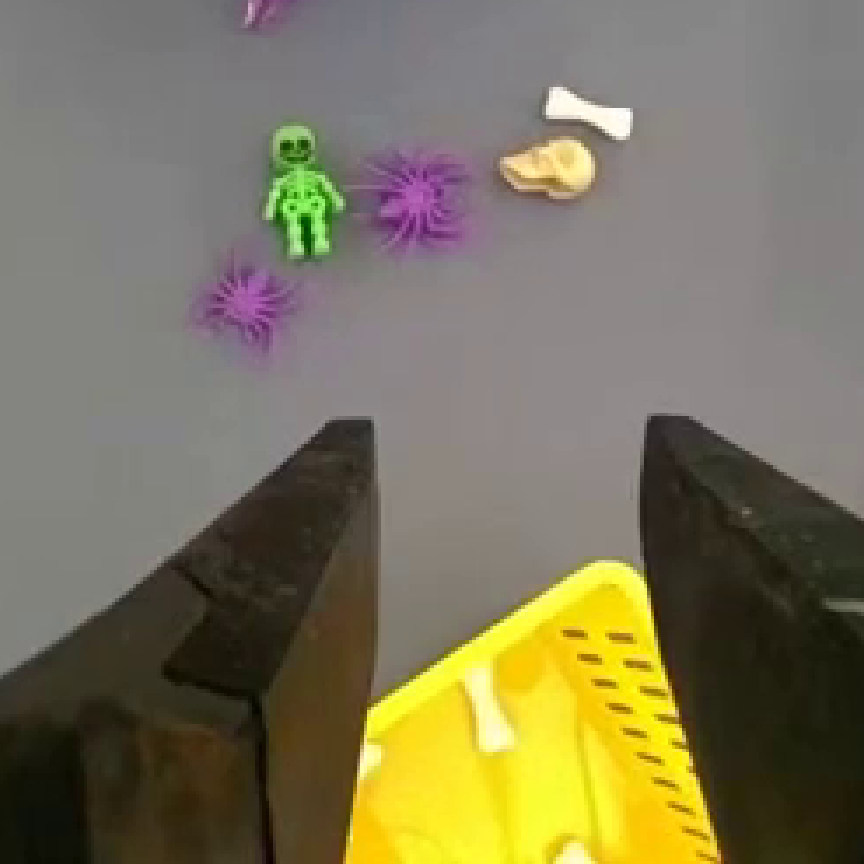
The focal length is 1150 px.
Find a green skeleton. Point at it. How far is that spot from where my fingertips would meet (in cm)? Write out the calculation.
Where the fingertips would meet: pixel (524, 481), depth ≈ 10.9 cm
Green skeleton: pixel (306, 204), depth ≈ 29.5 cm
Forward = object depth - fingertip depth = 29.5 - 10.9 = 18.6 cm
Right of the fingertips ≈ -3.8 cm
Down from the fingertips ≈ -3.9 cm
Straight-line distance = sqrt(forward^2 + right^2 + down^2) = sqrt(18.6^2 + (-3.8)^2 + (-3.9)^2) = 19.4 cm
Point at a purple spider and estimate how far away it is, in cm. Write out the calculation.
Location: (414, 183)
Edges: (412, 152), (412, 246)
Apparent span = 246 - 152 = 94 px
True span ≈ 2.6 cm
Depth = focal length * true span / apparent span = 1150 * 2.6 / 94 = 31.8 cm
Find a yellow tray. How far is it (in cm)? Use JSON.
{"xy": [466, 816], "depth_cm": 28.4}
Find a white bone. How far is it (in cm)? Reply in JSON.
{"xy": [568, 110], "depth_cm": 31.7}
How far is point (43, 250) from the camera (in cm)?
29.4
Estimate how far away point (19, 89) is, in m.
0.300
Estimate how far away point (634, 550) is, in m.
0.302
